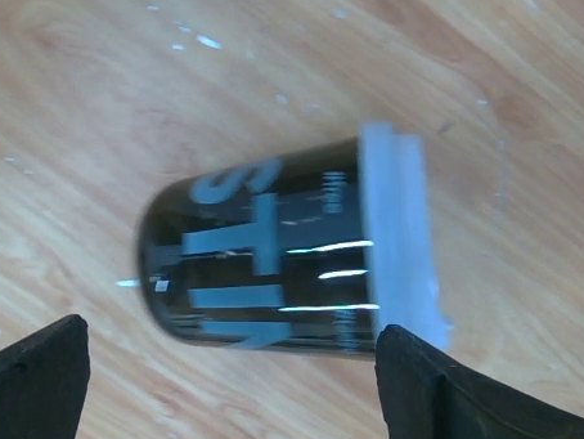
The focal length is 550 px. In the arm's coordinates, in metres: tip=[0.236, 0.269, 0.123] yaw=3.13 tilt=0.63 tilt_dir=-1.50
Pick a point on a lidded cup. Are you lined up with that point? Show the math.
Lidded cup: pixel (268, 260)
Where the gripper would land if lowered straight down: (242, 295)
Error right in the image ≈ 0.009 m
Error up in the image ≈ 0.012 m
Image right, in the arm's axes = (cos(yaw), sin(yaw)) = (cos(3.13), sin(3.13)) = (-1.000, 0.012)
Image up, in the arm's axes = (-sin(yaw), cos(yaw)) = (-0.012, -1.000)
Move = error right × image right + error up × image up = 0.009 × (-1.000, 0.012) + 0.012 × (-0.012, -1.000) = (-0.009, -0.012) m
Target = tip + move = (0.236, 0.269) + (-0.009, -0.012) = (0.227, 0.257) m
Distance to move = √((-0.009)² + (-0.012)²) = 0.015 m
Lined up (within 0.02 m)? 0.015 < 0.02, so yes
